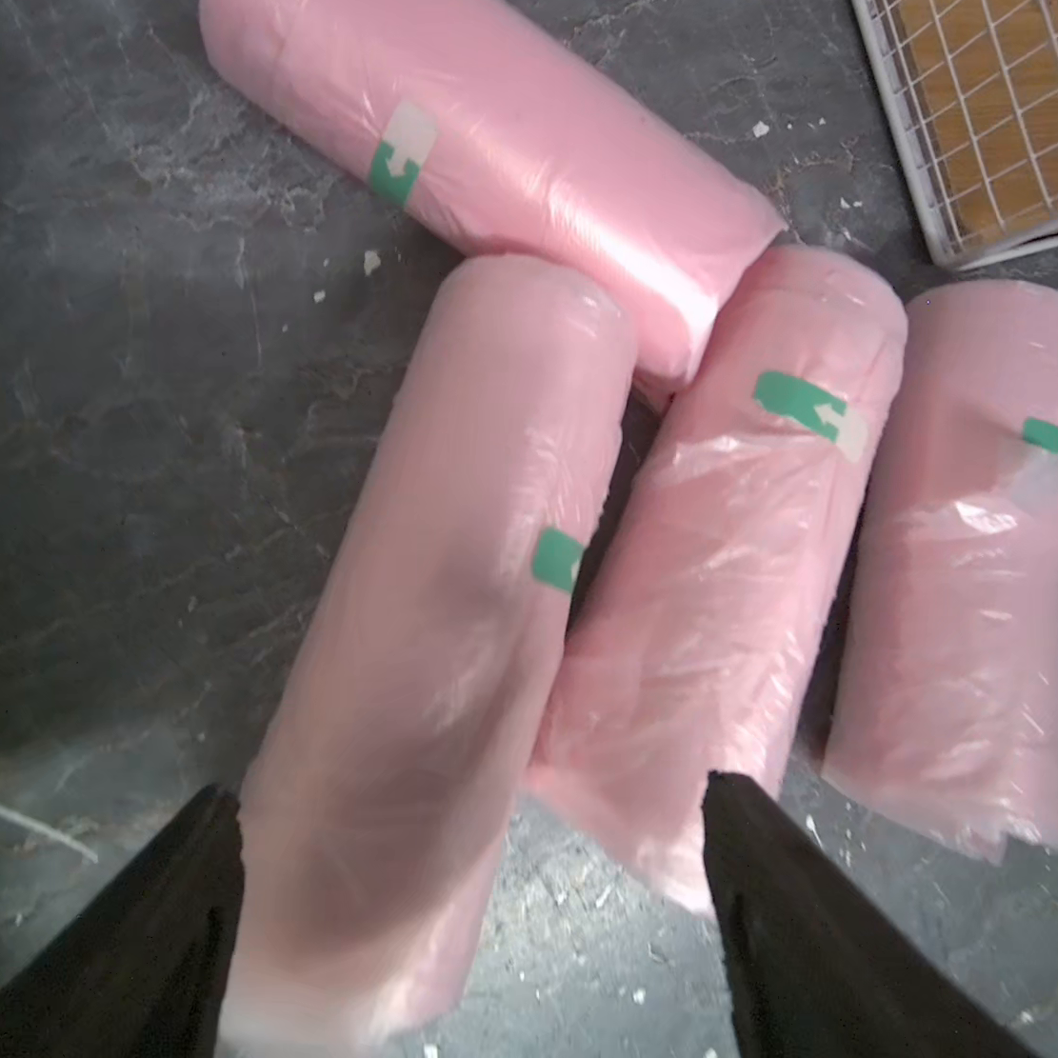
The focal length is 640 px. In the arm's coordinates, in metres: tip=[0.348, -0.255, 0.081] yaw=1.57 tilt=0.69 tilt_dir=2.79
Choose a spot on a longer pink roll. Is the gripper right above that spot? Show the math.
Longer pink roll: pixel (957, 670)
Spot straight below the gripper: (447, 783)
Offset right in the image ≈ 0.128 m
Offset up in the image ≈ 0.013 m
Image right, in the arm's axes = (cos(yaw), sin(yaw)) = (cos(1.57), sin(1.57)) = (0.001, 1.000)
Image up, in the arm's axes = (-sin(yaw), cos(yaw)) = (-1.000, 0.001)
Move = offset right × image right + offset up × image up = 0.128 × (0.001, 1.000) + 0.013 × (-1.000, 0.001) = (-0.013, 0.128) m
New position = tip + move = (0.348, -0.255) + (-0.013, 0.128) = (0.335, -0.127) m
Length of the move = √((-0.013)² + 0.128²) = 0.129 m
Lined up (within 0.02 m)? 0.129 ≥ 0.02, so no
